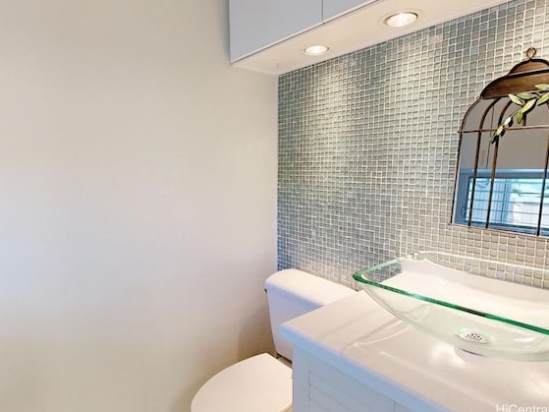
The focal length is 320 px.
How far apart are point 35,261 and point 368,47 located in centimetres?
147

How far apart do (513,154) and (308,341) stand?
0.83 metres

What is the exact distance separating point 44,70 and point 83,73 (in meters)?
0.12

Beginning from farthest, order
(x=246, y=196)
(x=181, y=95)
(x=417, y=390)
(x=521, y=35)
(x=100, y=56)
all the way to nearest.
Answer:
1. (x=246, y=196)
2. (x=181, y=95)
3. (x=100, y=56)
4. (x=521, y=35)
5. (x=417, y=390)

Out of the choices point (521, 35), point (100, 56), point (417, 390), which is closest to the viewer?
point (417, 390)

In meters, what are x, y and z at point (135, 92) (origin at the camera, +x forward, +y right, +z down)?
(1.21, -0.54, -0.44)

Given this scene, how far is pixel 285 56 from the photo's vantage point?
4.55 feet

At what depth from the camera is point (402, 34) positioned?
1174mm

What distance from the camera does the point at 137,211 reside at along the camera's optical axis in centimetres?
126

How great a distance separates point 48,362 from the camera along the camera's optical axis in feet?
3.67

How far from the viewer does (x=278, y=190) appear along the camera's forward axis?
1.72 meters

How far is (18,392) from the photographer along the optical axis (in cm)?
107

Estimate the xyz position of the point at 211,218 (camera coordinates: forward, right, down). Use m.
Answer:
(1.48, -0.30, 0.06)

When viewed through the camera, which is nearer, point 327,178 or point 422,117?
point 422,117

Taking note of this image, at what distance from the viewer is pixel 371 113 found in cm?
129

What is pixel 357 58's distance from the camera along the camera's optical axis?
1320 mm

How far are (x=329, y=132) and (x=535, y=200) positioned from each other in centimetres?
78

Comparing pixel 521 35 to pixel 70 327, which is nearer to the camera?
pixel 521 35

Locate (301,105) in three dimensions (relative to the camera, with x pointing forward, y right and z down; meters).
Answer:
(1.57, 0.13, -0.50)

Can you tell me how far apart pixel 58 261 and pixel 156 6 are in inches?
40.8

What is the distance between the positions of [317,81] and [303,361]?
47.0 inches

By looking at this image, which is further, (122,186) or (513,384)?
(122,186)

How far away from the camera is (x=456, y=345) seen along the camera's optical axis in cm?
74
